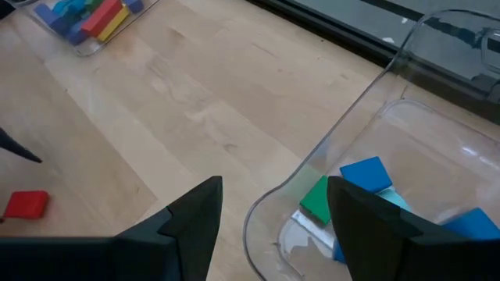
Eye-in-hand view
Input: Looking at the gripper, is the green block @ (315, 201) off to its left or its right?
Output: Right.
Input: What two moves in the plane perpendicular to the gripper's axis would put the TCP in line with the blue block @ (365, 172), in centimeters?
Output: Right: 9.4 cm, down: 5.5 cm.
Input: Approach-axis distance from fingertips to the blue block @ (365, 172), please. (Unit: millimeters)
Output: Around 116 mm.
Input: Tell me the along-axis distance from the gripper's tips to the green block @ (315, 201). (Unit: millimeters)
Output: Around 105 mm.
